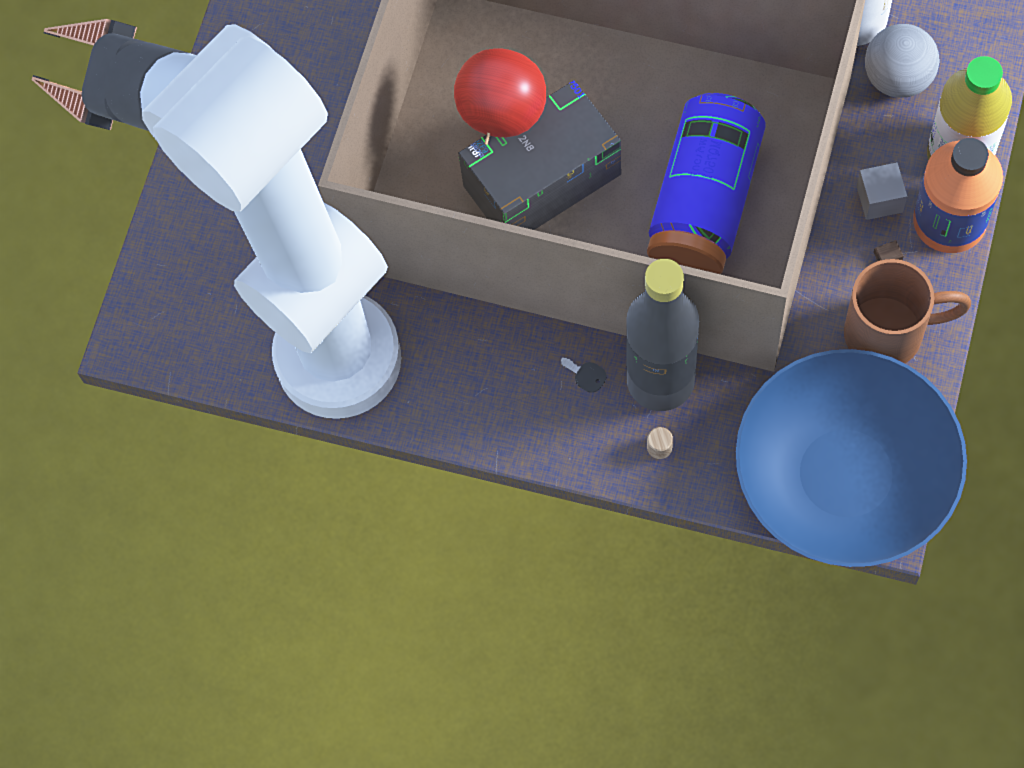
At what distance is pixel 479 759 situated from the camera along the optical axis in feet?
8.961

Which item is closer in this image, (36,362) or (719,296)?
(719,296)

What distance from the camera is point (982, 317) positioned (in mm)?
2897

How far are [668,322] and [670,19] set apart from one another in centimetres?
37.4

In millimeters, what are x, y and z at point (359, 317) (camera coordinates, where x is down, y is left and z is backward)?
(-56, 128, -1906)

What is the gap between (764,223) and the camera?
6.714 ft

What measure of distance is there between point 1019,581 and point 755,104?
936mm

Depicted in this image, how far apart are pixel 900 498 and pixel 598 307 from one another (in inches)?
12.09

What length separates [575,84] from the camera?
6.642ft

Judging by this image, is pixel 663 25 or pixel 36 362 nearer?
pixel 663 25

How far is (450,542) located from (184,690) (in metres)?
0.373

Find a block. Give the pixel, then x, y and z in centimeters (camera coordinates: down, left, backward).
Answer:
(881, 191), at (-17.1, -32.8, -201.8)

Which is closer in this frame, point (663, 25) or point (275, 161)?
point (275, 161)

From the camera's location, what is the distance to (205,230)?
2.075m

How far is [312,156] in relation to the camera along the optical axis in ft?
6.875

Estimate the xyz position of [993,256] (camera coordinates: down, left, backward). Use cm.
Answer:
(-16.4, -62.0, -292.6)

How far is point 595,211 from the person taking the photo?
6.755 feet

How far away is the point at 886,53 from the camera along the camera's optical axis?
2035 mm
